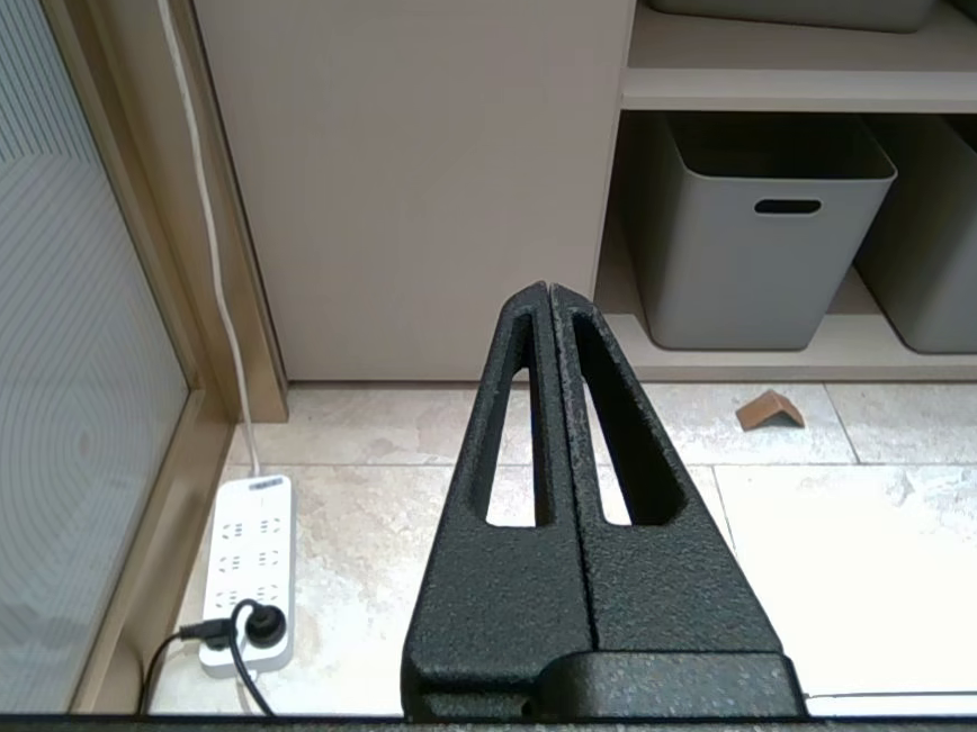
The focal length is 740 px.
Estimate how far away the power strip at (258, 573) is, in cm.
80.0
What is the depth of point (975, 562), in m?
0.863
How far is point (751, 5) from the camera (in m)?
0.888
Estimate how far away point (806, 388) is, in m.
1.058
